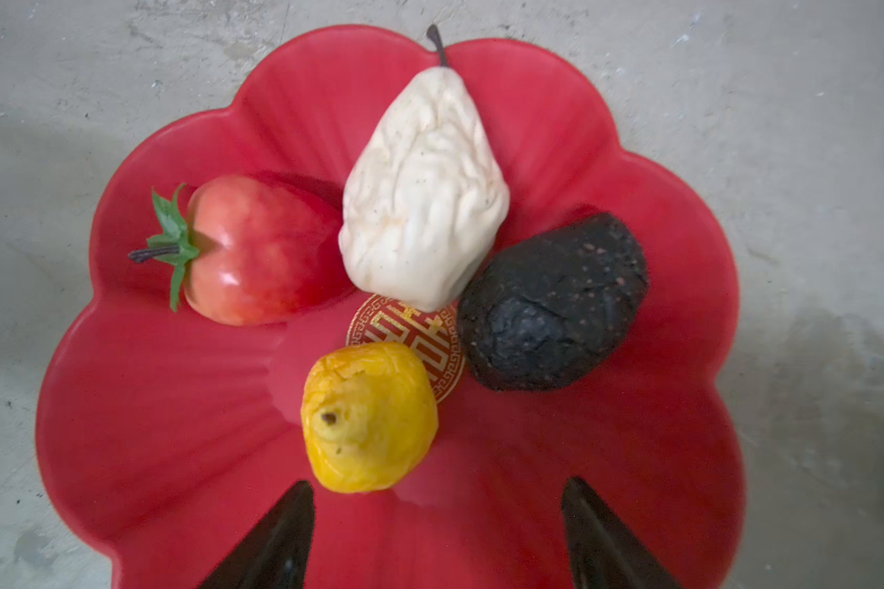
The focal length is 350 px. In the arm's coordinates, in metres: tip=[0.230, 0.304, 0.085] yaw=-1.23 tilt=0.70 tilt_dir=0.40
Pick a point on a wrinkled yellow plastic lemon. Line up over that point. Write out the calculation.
Wrinkled yellow plastic lemon: pixel (368, 417)
Where the gripper would land: (439, 453)
Error right in the picture ≈ -0.023 m
Error up in the picture ≈ 0.018 m
Picture right, in the arm's axes = (cos(yaw), sin(yaw)) = (cos(-1.23), sin(-1.23)) = (0.334, -0.942)
Picture up, in the arm's axes = (-sin(yaw), cos(yaw)) = (0.942, 0.334)
Move = error right × picture right + error up × picture up = -0.023 × (0.334, -0.942) + 0.018 × (0.942, 0.334) = (0.009, 0.028) m
Goal = tip + move = (0.230, 0.304) + (0.009, 0.028) = (0.239, 0.332) m
Distance to move = √(0.009² + 0.028²) = 0.029 m
Already lined up (within 0.02 m)? 0.029 ≥ 0.02, so no
